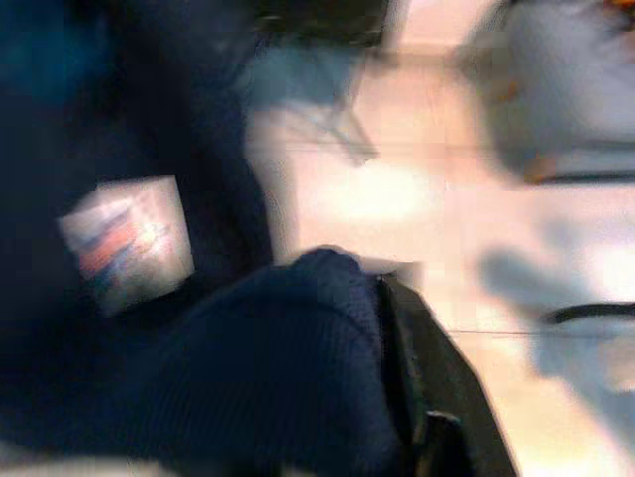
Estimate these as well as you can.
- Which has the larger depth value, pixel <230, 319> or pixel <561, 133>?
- Pixel <561, 133>
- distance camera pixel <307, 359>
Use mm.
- 65 mm
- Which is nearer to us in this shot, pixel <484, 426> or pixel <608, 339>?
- Pixel <484, 426>
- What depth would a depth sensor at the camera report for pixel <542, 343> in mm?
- 927 mm
